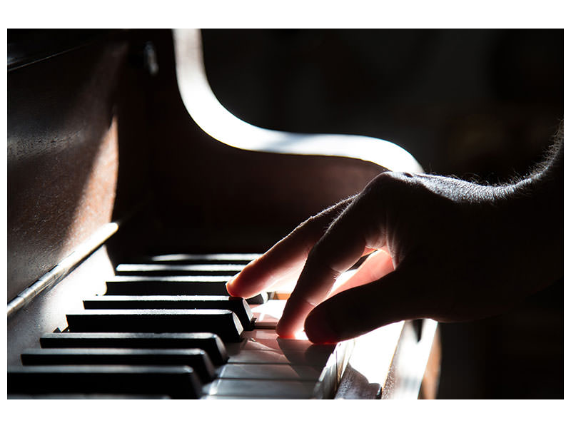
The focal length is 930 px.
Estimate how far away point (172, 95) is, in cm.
63.7
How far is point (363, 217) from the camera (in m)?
0.484
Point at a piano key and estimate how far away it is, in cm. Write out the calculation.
Position in the image: (122, 358)
Endpoints: (21, 355), (210, 362)
Size in the image = sqrt((210 - 21)^2 + (362 - 355)^2) = 189 px
Actual size: about 9.0 cm
Distance from the camera = focal length * actual size / size in the image = 930 * 9.0 / 189 = 44.3 cm
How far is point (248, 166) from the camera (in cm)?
63.5
